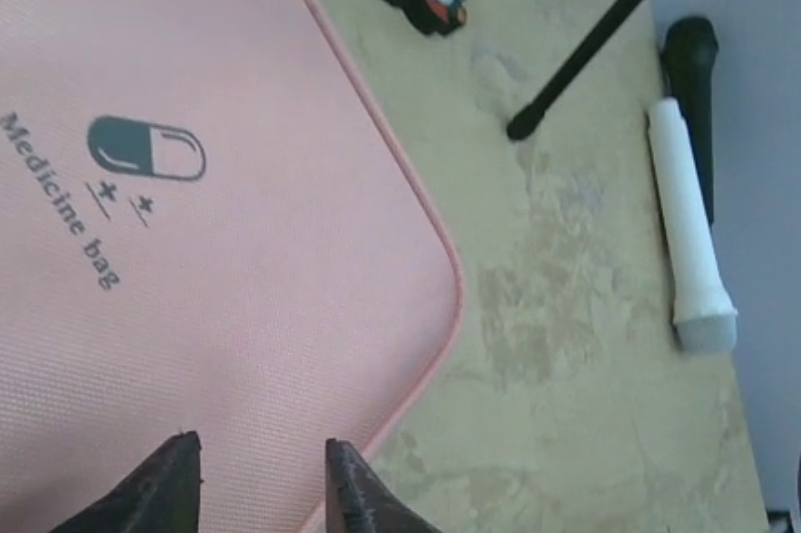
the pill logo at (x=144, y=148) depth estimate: 21.0 centimeters
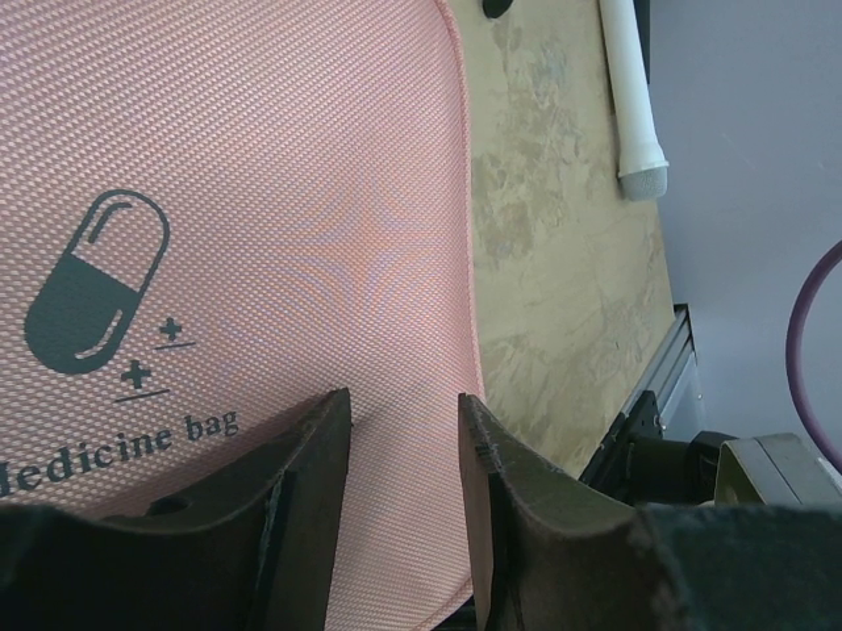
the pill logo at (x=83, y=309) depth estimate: 9.4 centimeters
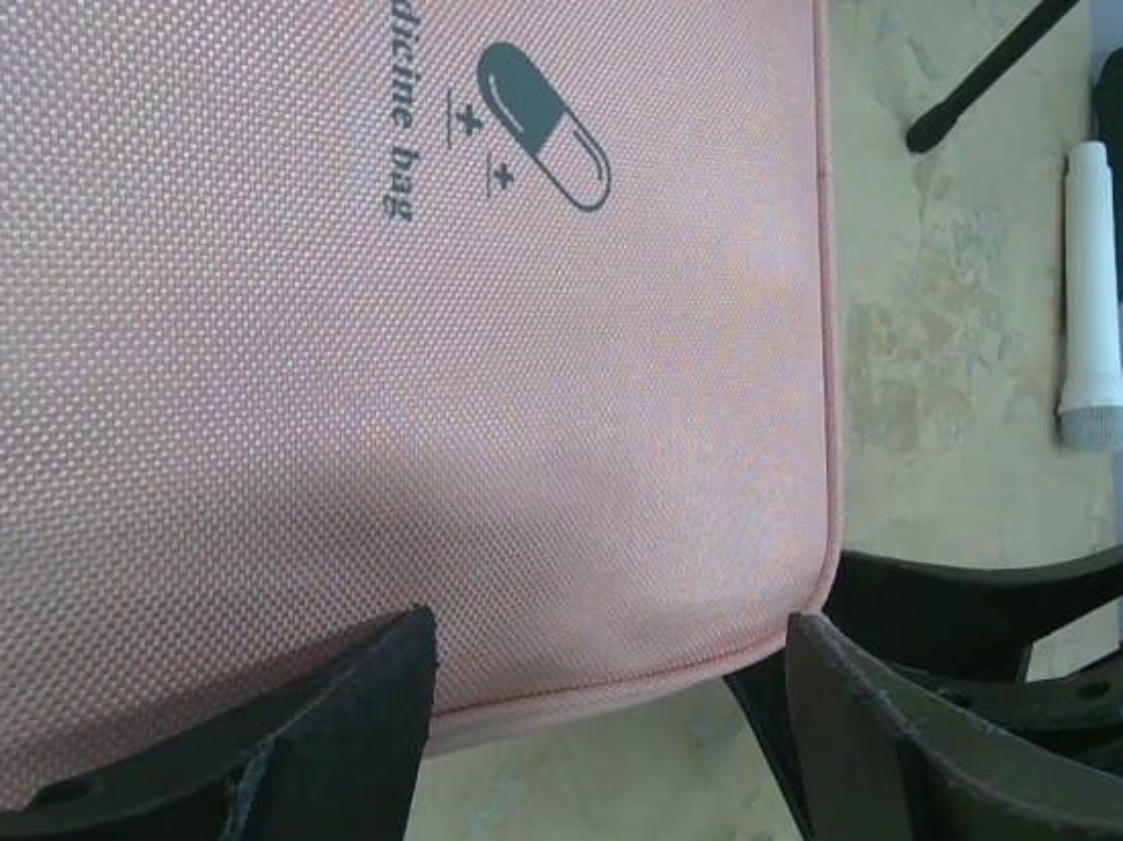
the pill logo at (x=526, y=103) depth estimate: 16.1 centimeters
